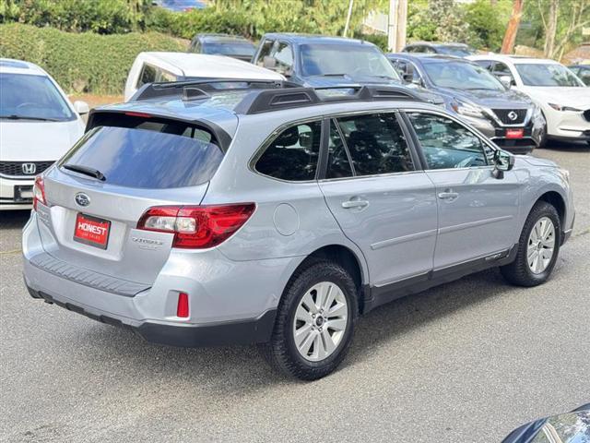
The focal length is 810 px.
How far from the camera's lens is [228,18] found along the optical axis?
100ft

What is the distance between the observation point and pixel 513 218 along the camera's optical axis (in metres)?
6.31

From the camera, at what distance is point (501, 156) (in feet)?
20.3

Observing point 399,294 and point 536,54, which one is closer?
point 399,294

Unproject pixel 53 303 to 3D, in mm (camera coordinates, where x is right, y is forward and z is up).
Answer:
(-1415, 4734, -479)

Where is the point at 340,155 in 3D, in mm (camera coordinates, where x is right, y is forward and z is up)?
(284, 5023, 411)

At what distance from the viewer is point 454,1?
47.2 metres

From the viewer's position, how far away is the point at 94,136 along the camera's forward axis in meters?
4.90

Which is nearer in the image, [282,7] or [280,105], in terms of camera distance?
[280,105]

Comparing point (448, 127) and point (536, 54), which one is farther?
point (536, 54)

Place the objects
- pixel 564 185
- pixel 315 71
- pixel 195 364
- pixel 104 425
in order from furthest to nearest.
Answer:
pixel 315 71, pixel 564 185, pixel 195 364, pixel 104 425

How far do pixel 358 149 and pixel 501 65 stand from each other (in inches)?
491

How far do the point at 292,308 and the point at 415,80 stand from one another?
10.9 metres

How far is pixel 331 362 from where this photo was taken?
4863 mm

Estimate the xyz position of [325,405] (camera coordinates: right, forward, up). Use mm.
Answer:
(171, 4477, -1021)

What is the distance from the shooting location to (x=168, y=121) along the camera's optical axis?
4590mm

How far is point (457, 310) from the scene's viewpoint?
20.3ft

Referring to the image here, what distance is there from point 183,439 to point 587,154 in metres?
12.9

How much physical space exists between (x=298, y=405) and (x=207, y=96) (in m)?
2.03

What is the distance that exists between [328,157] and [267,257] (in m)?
0.89

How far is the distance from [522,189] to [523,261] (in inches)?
24.6

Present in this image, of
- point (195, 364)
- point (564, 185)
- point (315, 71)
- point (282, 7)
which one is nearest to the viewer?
point (195, 364)

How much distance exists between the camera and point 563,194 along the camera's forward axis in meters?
6.84
